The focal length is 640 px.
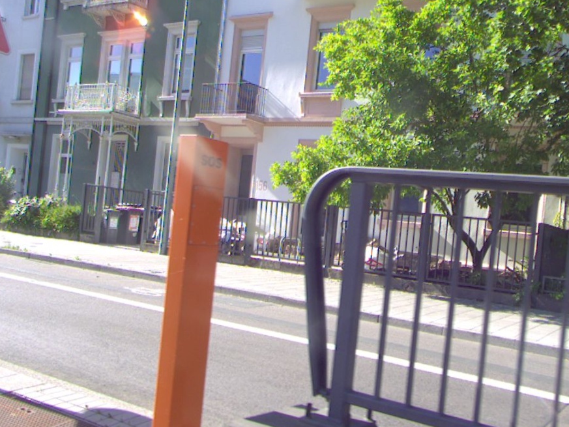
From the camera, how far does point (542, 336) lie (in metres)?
8.34

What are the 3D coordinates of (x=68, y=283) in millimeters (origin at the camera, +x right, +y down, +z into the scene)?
(-3422, 1089, 10541)

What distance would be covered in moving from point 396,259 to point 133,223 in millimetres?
17336

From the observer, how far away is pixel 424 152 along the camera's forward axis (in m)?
11.8

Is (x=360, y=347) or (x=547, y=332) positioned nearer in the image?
(x=360, y=347)

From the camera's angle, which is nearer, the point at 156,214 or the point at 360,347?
the point at 360,347

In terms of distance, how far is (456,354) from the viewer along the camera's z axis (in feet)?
24.4

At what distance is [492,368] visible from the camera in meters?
6.70

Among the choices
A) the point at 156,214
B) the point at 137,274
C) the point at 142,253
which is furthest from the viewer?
the point at 156,214

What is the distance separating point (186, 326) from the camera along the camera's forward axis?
771 centimetres

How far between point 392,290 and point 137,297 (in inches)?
306

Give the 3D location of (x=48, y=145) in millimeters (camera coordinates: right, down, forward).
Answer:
(-9681, -2686, 27623)

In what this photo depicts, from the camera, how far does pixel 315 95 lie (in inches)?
772

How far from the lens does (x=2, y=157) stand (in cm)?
2954

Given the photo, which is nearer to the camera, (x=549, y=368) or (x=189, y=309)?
(x=549, y=368)

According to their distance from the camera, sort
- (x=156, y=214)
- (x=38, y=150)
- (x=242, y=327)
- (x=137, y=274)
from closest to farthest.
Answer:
(x=242, y=327), (x=137, y=274), (x=156, y=214), (x=38, y=150)

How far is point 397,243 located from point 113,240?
1717 cm

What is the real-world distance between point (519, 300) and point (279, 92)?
11.5m

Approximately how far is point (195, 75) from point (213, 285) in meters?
20.8

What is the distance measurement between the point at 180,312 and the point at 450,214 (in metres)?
7.72

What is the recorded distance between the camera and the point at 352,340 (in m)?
7.60

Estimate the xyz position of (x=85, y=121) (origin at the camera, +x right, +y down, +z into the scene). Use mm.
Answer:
(-7225, -3216, 24281)

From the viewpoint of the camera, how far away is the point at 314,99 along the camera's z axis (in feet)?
64.9
